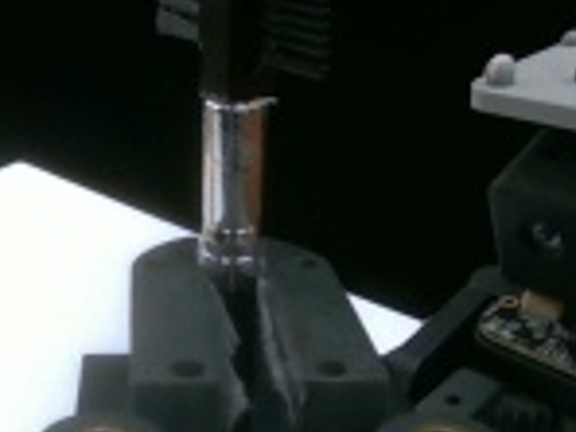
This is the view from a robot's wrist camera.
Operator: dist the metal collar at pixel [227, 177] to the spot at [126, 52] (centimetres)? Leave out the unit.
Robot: 117.8
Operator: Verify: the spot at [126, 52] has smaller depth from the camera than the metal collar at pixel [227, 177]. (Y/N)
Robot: N
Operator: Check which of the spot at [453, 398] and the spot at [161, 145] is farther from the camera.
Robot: spot at [161, 145]
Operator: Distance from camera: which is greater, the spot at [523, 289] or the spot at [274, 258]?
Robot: spot at [523, 289]
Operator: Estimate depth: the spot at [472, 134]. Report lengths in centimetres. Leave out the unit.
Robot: 103.5
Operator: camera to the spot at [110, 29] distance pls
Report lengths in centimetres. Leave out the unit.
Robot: 123.0
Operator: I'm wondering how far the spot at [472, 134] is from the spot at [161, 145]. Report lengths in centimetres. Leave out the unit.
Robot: 44.5
